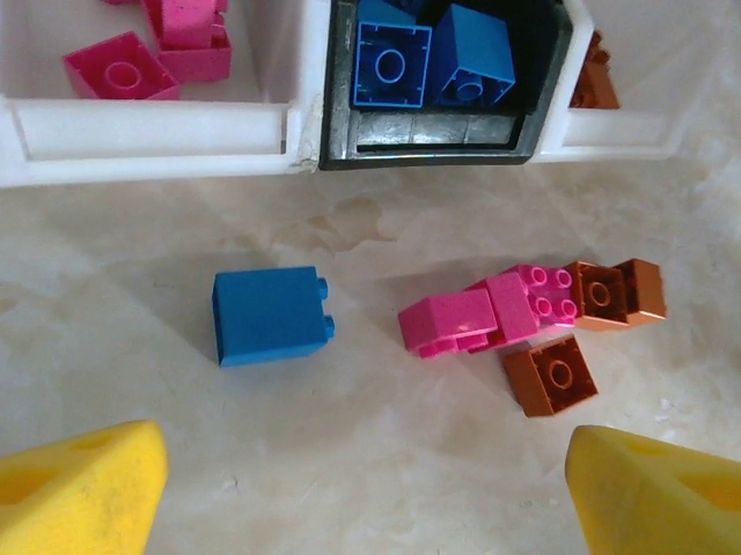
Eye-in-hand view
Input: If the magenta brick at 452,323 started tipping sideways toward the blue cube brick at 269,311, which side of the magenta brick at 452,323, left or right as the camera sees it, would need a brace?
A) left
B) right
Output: A)
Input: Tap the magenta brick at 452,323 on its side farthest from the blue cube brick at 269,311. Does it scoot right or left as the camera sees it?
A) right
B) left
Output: B)
